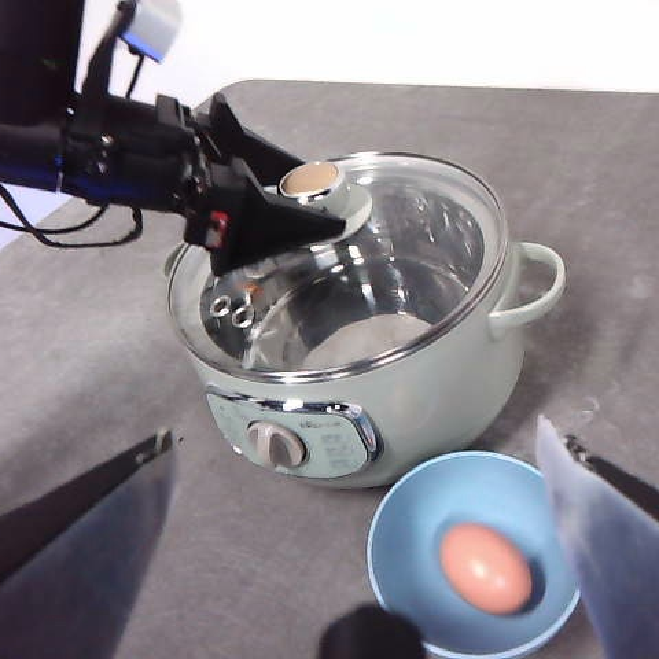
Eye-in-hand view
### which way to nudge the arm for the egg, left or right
right

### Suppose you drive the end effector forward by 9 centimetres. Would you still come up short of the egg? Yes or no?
yes

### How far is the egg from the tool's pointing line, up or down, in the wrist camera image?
18.1 centimetres down

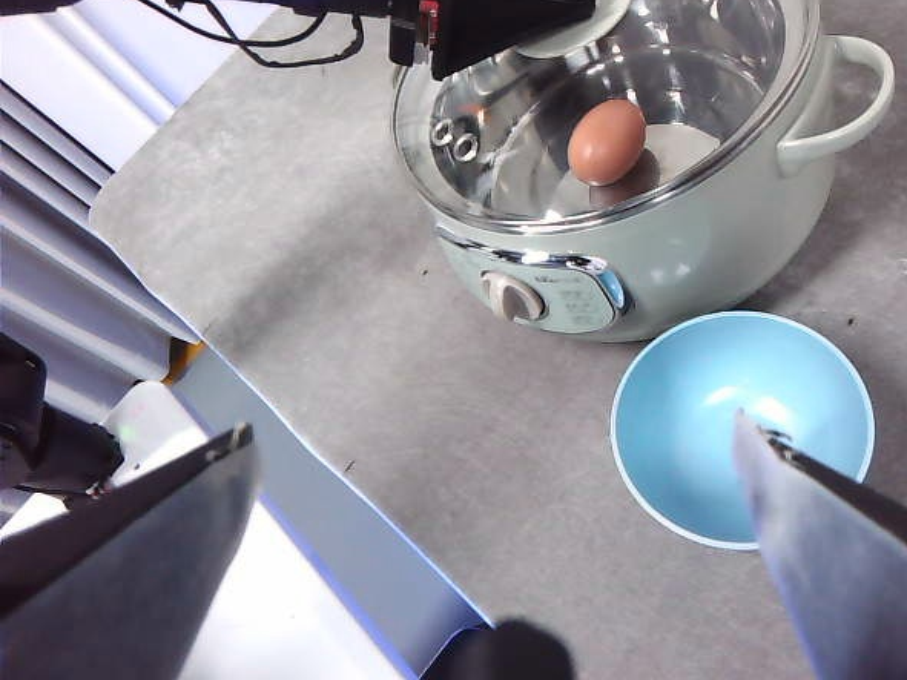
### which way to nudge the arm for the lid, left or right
right

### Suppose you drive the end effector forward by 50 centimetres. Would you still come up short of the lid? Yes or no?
no

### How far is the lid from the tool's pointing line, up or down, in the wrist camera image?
7.5 centimetres up

